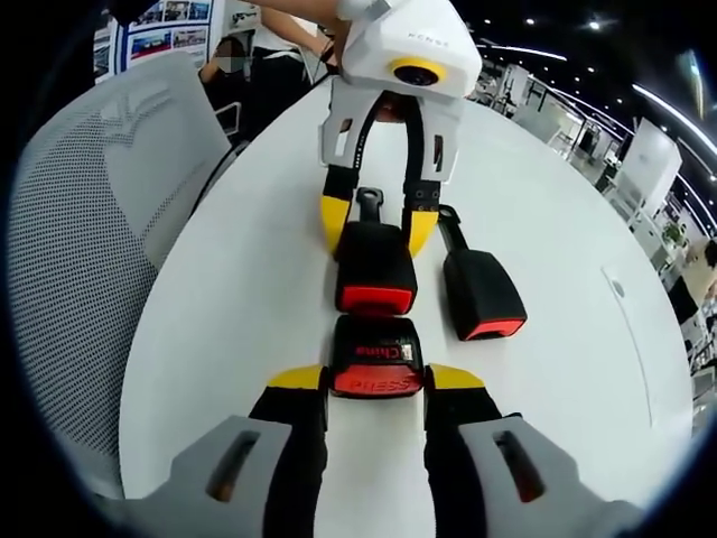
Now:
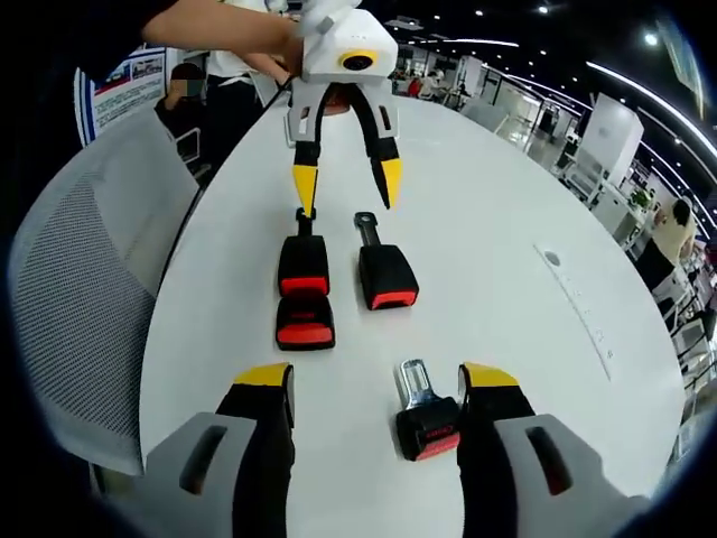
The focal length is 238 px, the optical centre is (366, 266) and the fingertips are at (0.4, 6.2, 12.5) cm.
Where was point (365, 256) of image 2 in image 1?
[457, 264]
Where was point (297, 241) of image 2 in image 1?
[361, 230]
